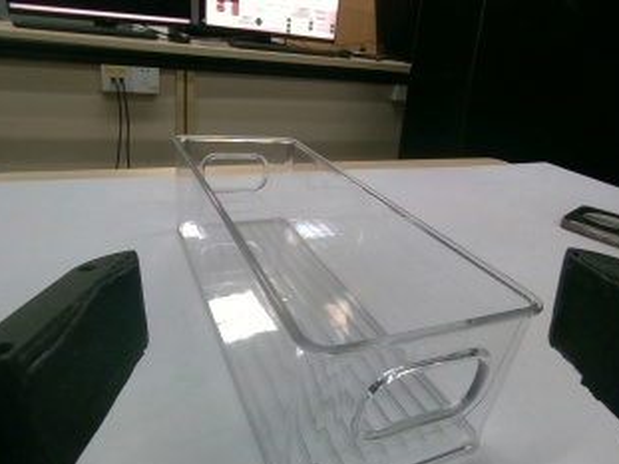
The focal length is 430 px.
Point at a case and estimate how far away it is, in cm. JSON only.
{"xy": [371, 321], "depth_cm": 26.3}
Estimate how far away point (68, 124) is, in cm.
132.3
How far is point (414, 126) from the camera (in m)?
1.56
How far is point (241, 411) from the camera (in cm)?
19.5
